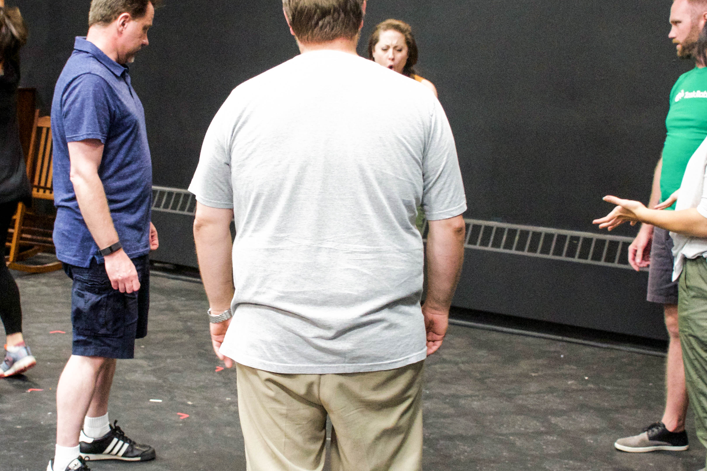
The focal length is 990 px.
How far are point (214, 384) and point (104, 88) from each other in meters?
1.76

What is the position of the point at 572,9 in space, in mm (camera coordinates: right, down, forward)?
(1162, -1212, 5389)

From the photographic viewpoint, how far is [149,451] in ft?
11.1

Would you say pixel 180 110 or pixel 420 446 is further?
pixel 180 110

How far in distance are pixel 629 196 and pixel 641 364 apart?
95 centimetres

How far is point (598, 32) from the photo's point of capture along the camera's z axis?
534 centimetres

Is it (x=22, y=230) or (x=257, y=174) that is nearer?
(x=257, y=174)

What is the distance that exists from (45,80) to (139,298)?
4.80m

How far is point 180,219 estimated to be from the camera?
6663 mm

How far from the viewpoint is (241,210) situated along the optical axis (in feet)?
6.45

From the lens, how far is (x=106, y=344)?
2997 millimetres

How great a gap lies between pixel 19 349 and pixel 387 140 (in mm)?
2733

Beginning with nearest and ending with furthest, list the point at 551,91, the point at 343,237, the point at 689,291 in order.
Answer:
the point at 343,237
the point at 689,291
the point at 551,91

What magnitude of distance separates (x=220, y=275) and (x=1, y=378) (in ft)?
7.97

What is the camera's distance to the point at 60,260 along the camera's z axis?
301 centimetres

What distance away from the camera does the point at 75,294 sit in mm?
2996

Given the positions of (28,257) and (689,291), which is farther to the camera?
(28,257)

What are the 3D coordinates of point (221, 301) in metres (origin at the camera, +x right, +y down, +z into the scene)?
(-0.29, 0.14, 2.14)

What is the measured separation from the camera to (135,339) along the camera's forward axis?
12.2ft

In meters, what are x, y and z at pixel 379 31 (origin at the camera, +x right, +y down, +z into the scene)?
(0.11, -0.90, 4.35)

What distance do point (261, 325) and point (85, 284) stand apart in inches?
46.8

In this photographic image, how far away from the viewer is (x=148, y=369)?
4.42 metres

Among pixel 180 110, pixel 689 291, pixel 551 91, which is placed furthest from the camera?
pixel 180 110
